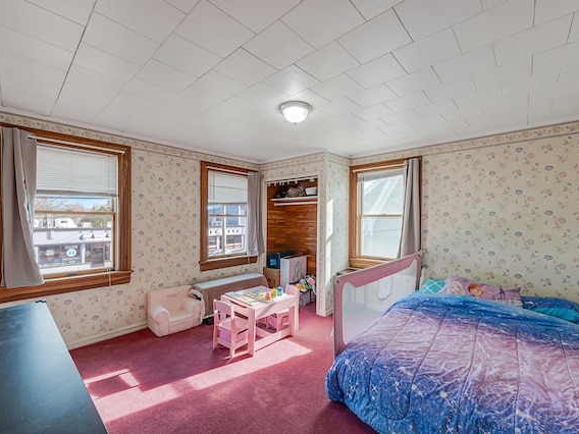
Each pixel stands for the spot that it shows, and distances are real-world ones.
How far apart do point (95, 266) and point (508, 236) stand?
4858 millimetres

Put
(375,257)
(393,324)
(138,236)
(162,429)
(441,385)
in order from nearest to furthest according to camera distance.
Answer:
1. (441,385)
2. (162,429)
3. (393,324)
4. (138,236)
5. (375,257)

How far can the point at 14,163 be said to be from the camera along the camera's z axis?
261 centimetres

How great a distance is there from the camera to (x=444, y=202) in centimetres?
354

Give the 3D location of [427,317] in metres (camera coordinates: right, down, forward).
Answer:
(1.22, 0.89, 2.38)

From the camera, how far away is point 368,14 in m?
1.33

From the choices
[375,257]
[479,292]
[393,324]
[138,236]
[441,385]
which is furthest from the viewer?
[375,257]

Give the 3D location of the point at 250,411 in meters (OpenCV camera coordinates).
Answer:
(-0.30, 1.48, 2.05)

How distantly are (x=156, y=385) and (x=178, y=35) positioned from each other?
268 centimetres

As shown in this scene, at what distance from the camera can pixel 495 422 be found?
1.32 metres

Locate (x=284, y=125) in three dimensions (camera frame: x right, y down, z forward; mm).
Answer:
(-49, -1000, 2954)

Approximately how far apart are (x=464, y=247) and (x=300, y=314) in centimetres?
245

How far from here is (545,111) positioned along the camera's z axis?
2.57m

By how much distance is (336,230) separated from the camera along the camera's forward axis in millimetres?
4220

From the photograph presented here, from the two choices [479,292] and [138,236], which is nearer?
[479,292]

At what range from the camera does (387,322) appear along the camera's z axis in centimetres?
230

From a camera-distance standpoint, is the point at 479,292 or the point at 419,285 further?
the point at 419,285

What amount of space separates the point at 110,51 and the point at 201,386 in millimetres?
2607

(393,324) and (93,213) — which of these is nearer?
(393,324)

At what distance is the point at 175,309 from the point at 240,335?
4.08 feet

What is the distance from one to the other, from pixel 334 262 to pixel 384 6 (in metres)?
3.38

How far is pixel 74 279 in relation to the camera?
2.97m

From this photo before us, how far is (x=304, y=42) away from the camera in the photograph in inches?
60.7
